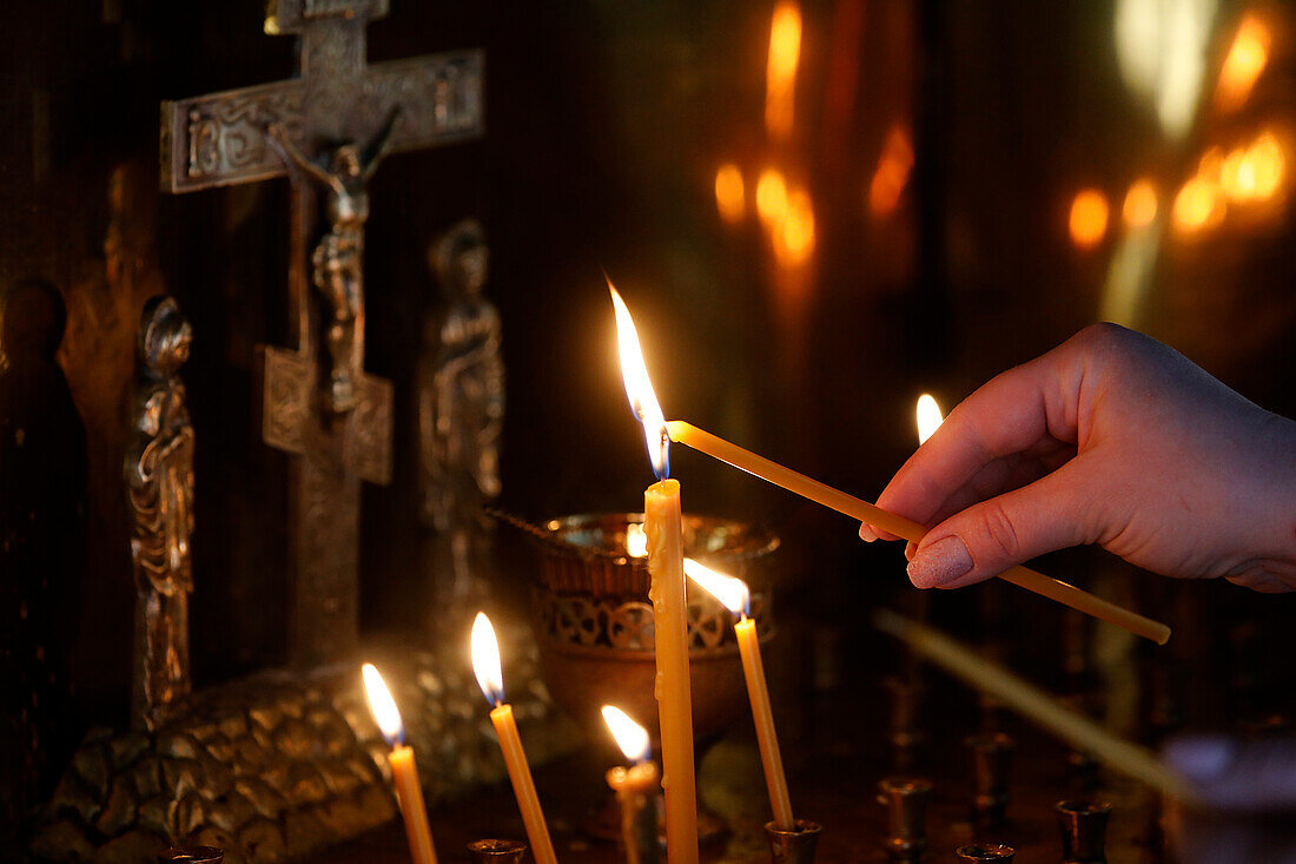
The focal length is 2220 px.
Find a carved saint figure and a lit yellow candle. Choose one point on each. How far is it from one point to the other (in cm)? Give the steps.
Carved saint figure: pixel (160, 512), depth ≈ 84.6 cm
Lit yellow candle: pixel (904, 526), depth ≈ 72.3 cm
Difference across the image ≈ 26.8 cm
Depth difference = 84.6 - 72.3 = 12.3 cm
Distance = √(difference across the image² + depth difference²) = √(26.8² + 12.3²) = 29.5 cm
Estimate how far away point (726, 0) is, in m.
1.146
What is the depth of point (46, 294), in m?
0.824
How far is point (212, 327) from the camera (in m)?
0.902
